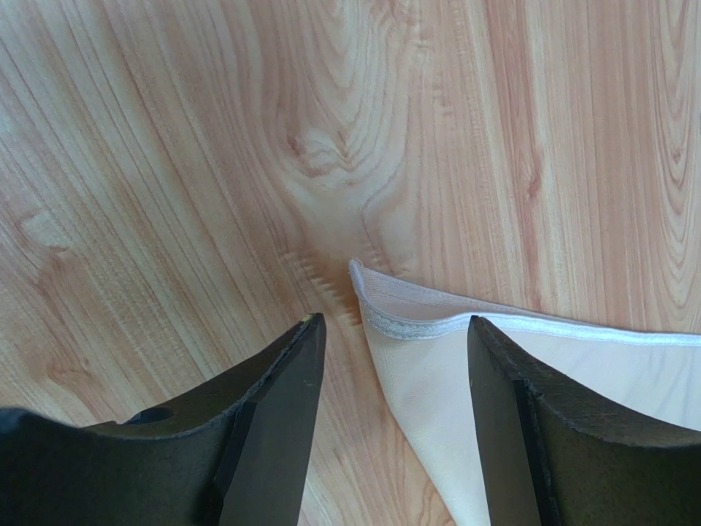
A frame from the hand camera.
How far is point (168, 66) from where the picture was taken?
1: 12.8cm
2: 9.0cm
1
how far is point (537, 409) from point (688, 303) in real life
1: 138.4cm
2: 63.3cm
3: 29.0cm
3
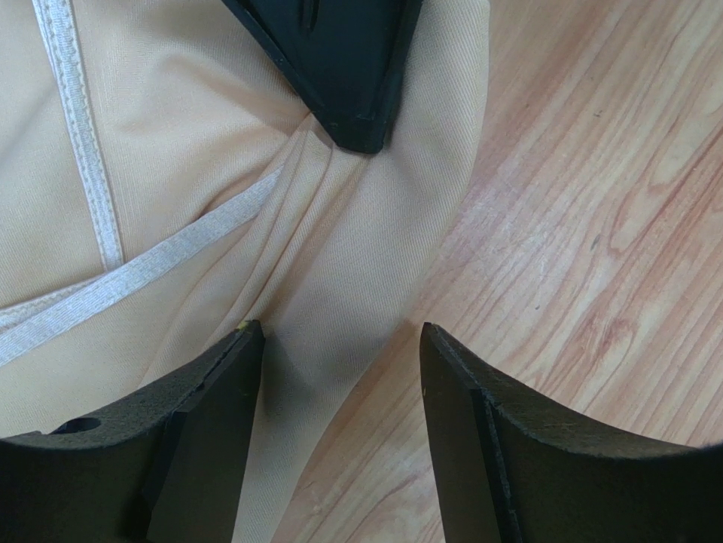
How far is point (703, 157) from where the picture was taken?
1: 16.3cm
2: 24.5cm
1
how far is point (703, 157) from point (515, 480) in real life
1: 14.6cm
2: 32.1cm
1
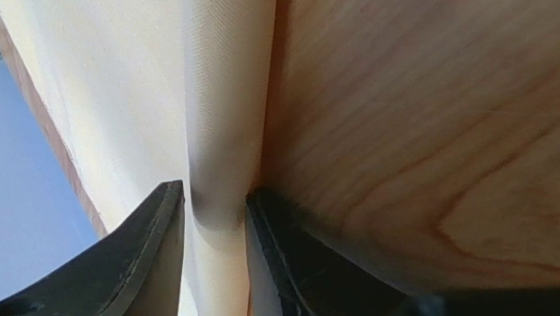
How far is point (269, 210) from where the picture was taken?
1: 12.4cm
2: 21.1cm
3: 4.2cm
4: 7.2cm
1
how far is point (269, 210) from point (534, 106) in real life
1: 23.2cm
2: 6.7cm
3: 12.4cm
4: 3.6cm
2
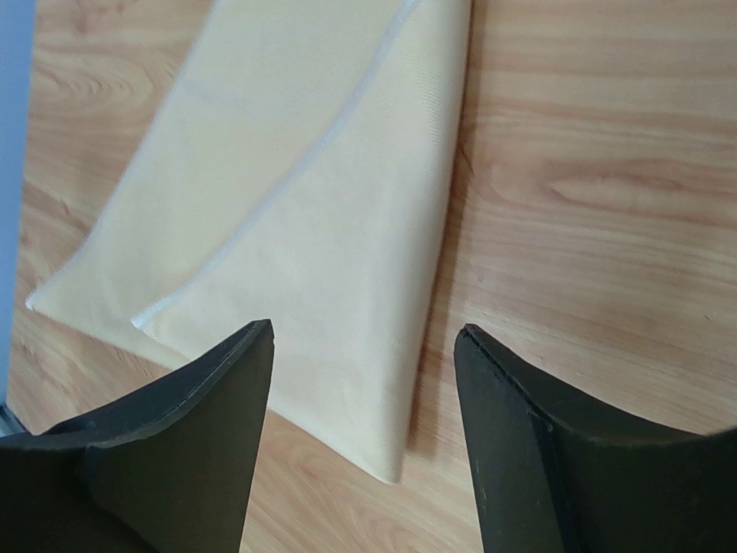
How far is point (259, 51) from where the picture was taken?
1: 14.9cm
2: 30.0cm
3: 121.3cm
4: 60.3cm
2
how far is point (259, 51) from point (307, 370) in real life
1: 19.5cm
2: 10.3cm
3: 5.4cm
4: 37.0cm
1
